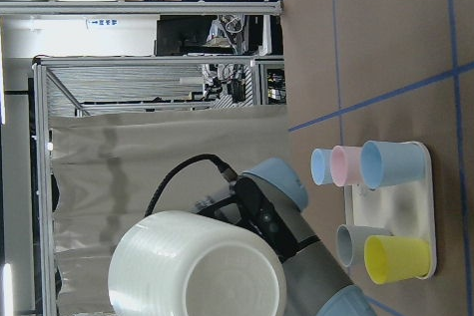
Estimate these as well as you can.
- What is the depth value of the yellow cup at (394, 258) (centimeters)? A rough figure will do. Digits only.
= 69
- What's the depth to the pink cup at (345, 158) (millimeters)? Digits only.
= 812
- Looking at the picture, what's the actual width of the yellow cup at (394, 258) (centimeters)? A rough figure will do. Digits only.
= 7
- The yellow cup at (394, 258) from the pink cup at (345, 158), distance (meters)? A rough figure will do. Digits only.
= 0.20
